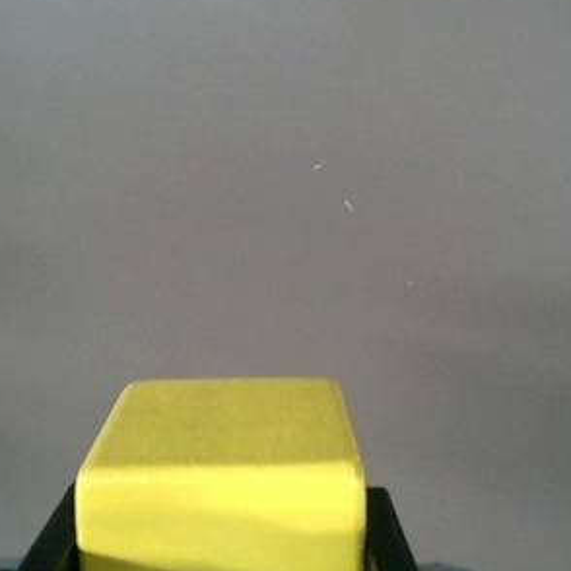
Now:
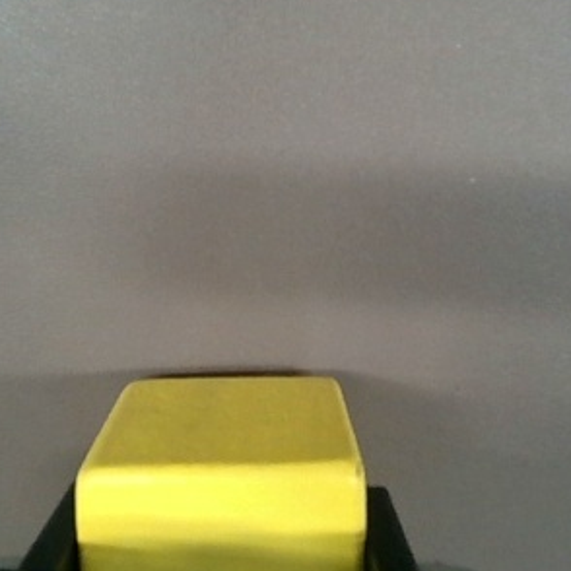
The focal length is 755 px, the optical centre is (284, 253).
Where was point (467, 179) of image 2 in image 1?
[466, 60]
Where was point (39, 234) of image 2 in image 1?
[294, 63]
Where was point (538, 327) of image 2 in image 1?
[491, 127]
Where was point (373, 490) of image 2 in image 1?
on the gripper
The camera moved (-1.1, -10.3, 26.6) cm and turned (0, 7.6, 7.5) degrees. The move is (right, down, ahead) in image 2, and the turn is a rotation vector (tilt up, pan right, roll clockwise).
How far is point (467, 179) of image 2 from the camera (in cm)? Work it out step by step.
Same point in image 1: (466, 60)
Lens distortion: small
Without the rotation = (466, 60) rotated by (0, -7.6, -7.5) degrees = (337, 49)
Shift in x = 337 - 467 = -130 px
Pixels from centre = 337 - 284 = 53 px
Depth = (focal length * move right - pixels from centre * move ahead) / shift = (755 * (-1.1) - 53 * 26.6) / (-130) = (-830.5 - 1409.8) / (-130) = -2240.3 / (-130) = 17.2 cm
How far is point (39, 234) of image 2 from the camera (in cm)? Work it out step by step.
Same point in image 1: (294, 63)
Lens distortion: small
Without the rotation = (294, 63) rotated by (0, -7.6, -7.5) degrees = (168, 68)
Shift in y = 68 - 234 = -166 px
Pixels from centre = 68 - 253 = -185 px
Depth = (focal length * move down - pixels from centre * move ahead) / shift = (755 * (-10.3) - (-185) * 26.6) / (-166) = (-7776.5 - (-4921)) / (-166) = -2855.5 / (-166) = 17.2 cm
